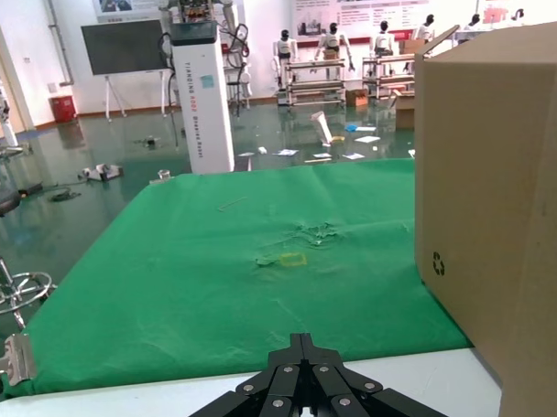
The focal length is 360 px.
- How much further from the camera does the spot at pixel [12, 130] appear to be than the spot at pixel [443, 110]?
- roughly 167.4 inches
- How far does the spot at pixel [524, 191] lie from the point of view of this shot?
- roughly 9.4 inches
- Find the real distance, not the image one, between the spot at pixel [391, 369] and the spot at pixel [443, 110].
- roughly 9.5 inches
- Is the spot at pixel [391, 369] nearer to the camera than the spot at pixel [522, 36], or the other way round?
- the spot at pixel [522, 36]
